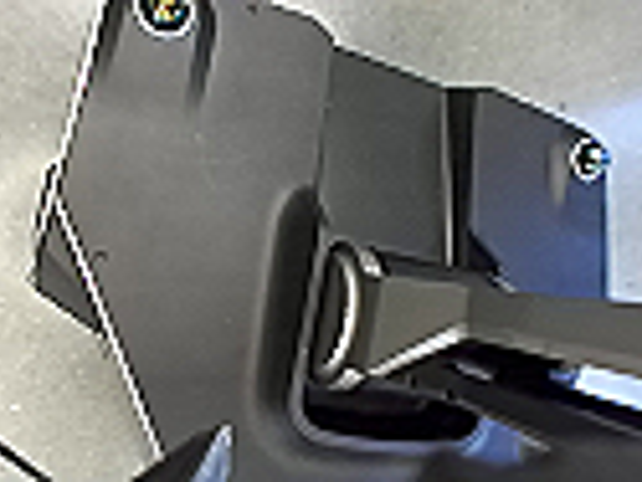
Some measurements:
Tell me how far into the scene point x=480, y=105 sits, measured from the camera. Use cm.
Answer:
57.9 cm
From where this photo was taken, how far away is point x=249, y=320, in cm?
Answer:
40.6 cm
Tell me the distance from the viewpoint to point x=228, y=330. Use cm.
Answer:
39.8 cm
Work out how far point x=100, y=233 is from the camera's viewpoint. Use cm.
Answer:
37.5 cm
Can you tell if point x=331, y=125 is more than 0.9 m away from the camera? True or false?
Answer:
False
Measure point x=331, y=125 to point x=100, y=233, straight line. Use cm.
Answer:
27.3 cm
